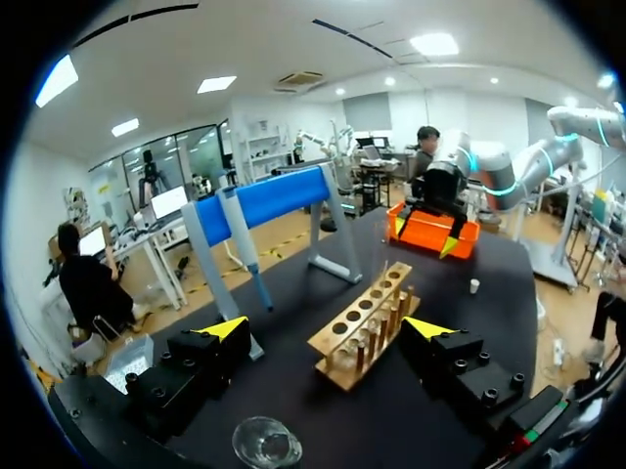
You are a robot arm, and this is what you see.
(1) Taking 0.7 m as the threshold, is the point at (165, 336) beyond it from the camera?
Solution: No
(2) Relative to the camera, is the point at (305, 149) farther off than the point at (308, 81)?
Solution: Yes
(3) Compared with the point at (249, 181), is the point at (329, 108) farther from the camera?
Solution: Yes
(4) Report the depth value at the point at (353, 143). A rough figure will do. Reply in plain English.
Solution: The point at (353, 143) has a depth from the camera of 3.1 m.
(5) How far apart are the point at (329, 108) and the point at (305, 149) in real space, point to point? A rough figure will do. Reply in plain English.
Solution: The actual distance between the point at (329, 108) and the point at (305, 149) is close to 1.7 m.
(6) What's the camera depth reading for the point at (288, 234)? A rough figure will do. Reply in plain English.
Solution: The point at (288, 234) sits 2.7 m from the camera.
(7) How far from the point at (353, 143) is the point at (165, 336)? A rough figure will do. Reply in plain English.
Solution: The real-world distance between the point at (165, 336) and the point at (353, 143) is approximately 3.5 m.
